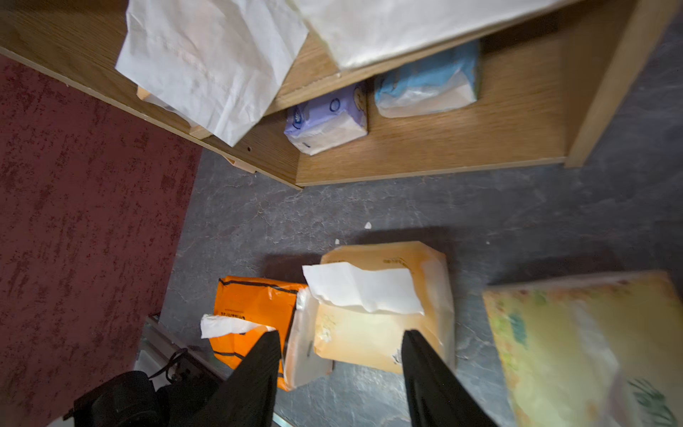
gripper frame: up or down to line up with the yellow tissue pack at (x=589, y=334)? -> Down.
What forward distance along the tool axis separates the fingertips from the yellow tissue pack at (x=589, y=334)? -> 3.2 cm.
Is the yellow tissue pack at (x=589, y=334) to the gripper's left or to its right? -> Right.
